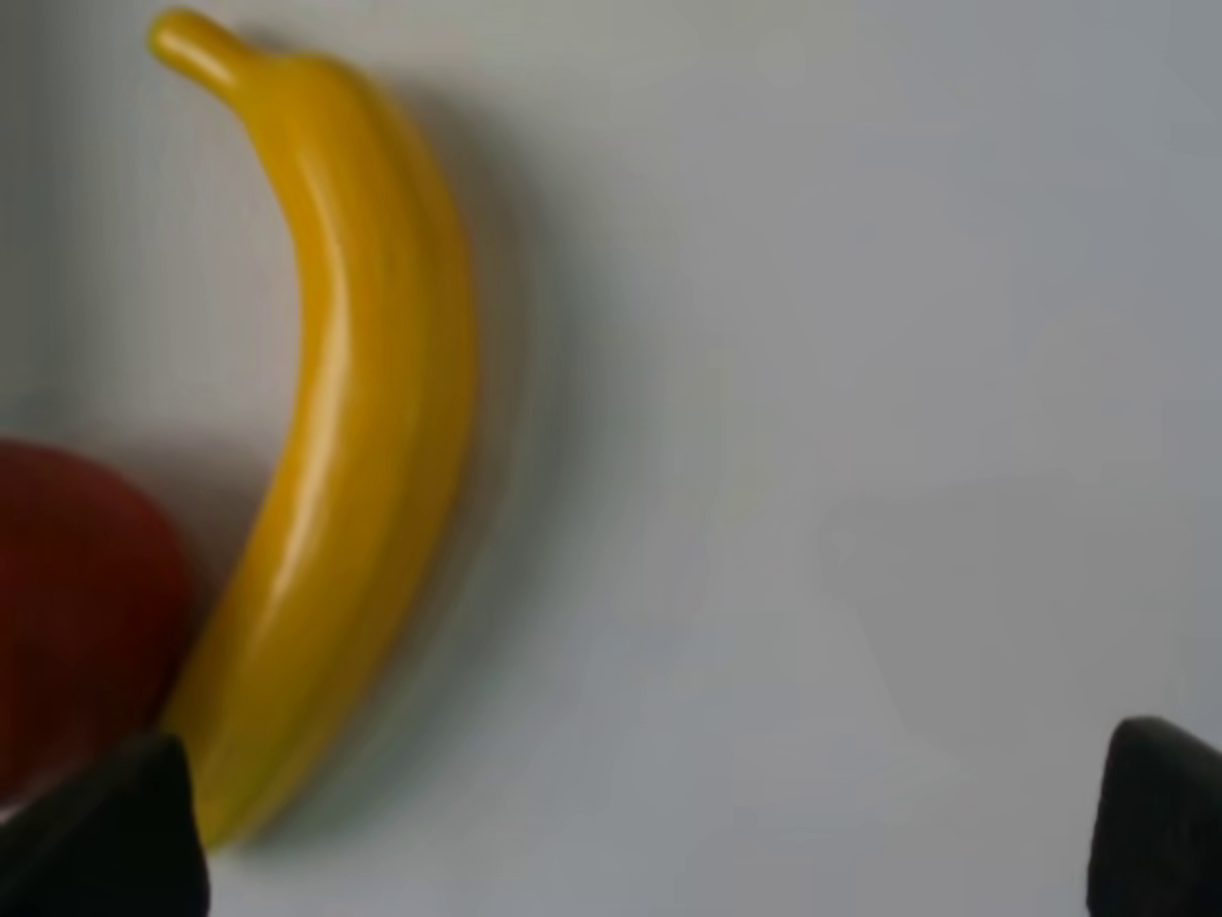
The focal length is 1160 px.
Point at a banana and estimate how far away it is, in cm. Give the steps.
Pixel: (302, 625)
Edges: (310, 55), (325, 748)
Apparent size = √((325 - 310)² + (748 - 55)²) = 693 px
Physical size ≈ 15.5 cm
Distance = focal length × physical size / apparent size = 1160 × 15.5 / 693 = 25.9 cm
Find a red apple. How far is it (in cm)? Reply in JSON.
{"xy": [96, 568], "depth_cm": 24.4}
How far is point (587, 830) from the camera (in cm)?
28.2
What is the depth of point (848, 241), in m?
0.269
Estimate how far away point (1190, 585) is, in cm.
25.5
